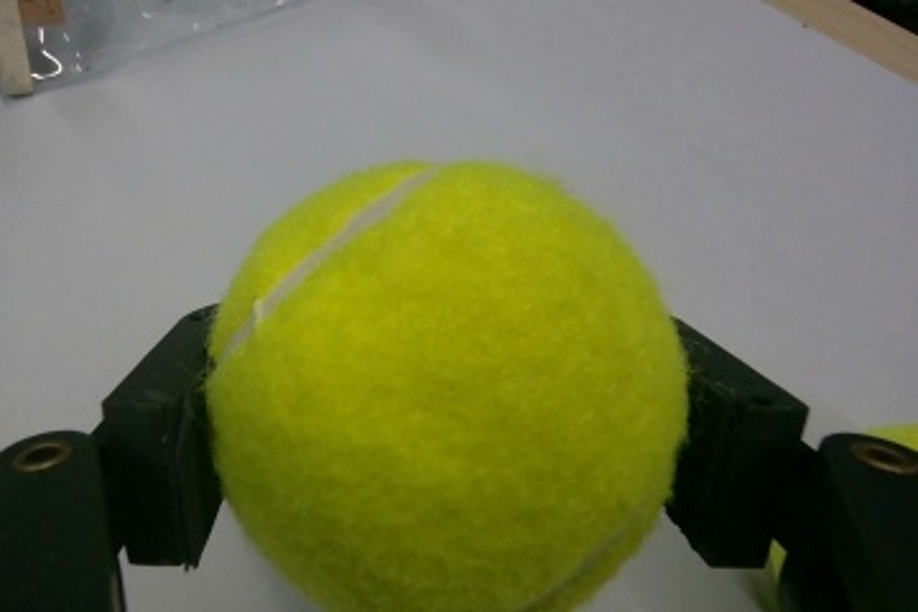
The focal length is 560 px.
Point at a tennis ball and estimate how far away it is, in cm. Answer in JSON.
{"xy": [444, 388], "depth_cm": 6.0}
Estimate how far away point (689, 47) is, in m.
0.284
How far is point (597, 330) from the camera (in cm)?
6.3
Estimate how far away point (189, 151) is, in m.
0.226
